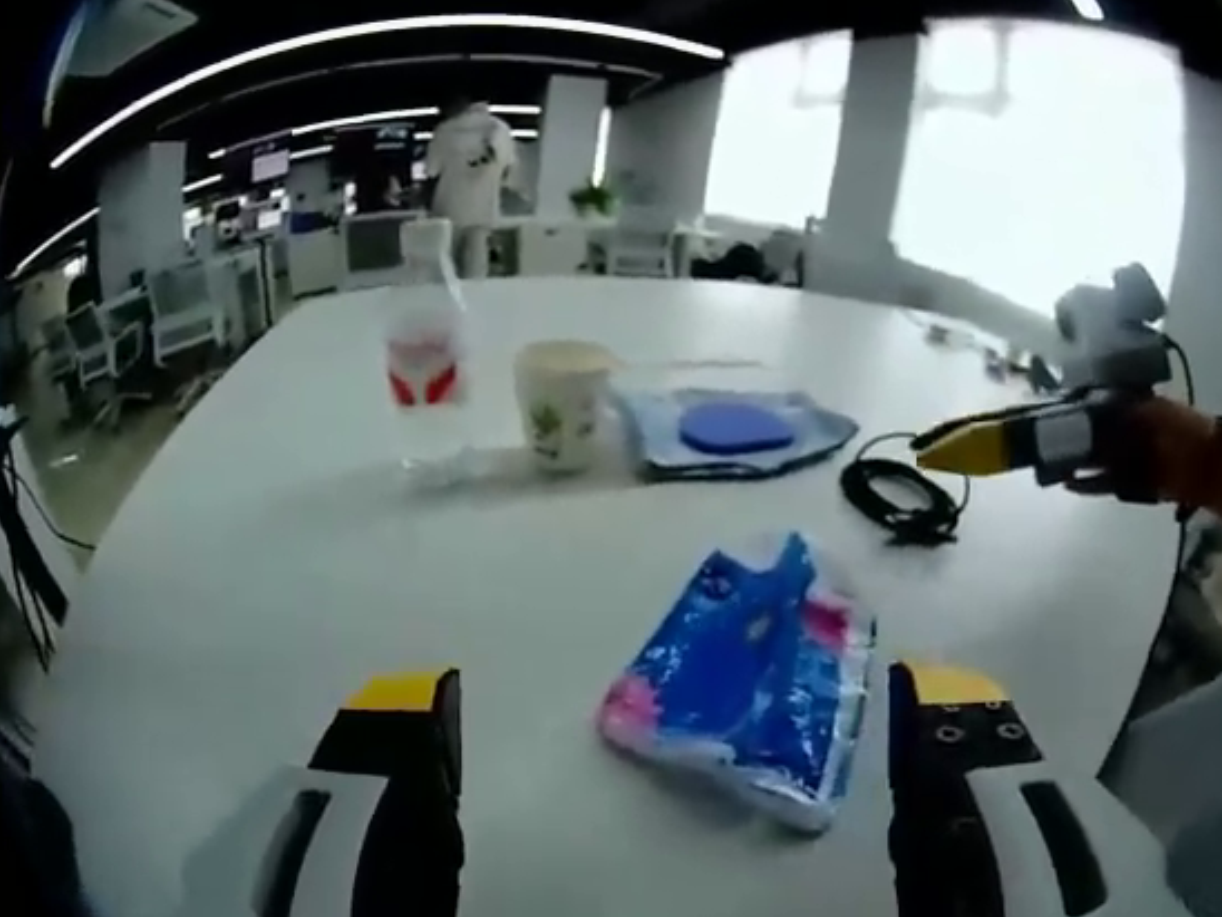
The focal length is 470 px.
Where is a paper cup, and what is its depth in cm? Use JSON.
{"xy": [560, 378], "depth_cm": 29.2}
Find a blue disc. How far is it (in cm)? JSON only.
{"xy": [714, 425], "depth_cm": 40.8}
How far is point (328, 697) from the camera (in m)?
0.159
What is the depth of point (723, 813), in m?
0.150
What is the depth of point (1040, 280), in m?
1.627
